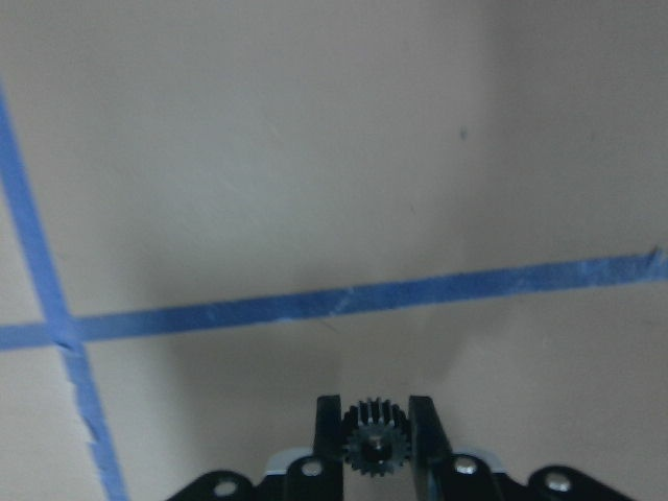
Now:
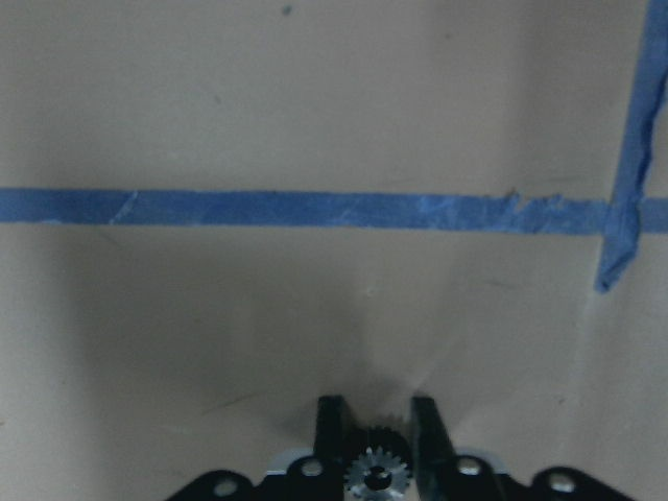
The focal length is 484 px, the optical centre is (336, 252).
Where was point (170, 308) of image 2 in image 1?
[380, 376]
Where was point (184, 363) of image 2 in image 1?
hidden
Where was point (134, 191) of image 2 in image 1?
[350, 288]
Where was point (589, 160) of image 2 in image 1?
out of view
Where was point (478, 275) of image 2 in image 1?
[633, 317]
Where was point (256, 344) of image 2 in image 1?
[452, 397]
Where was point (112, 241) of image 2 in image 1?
[332, 329]
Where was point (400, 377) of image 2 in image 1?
[574, 409]
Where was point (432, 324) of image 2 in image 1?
[598, 362]
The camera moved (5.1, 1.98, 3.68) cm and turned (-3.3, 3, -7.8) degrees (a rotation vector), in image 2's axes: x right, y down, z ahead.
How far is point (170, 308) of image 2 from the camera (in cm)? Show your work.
Match in image 1: (380, 376)
Lens distortion: small
Without the rotation = (380, 376) rotated by (3.3, -3, 7.8) degrees = (339, 350)
Disparity in x = 339 - 170 = 169 px
Pixels from centre = 339 - 336 = 3 px
Depth = (focal length × move right - pixels from centre × move ahead) / disparity = (484 × 5.1 - 3 × 3.68) / 169 = (2468.4 - 11.04) / 169 = 2457.36 / 169 = 14.5 cm
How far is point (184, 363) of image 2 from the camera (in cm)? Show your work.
Match in image 1: hidden, so can't triangulate
Depth ≈ 15.1 cm
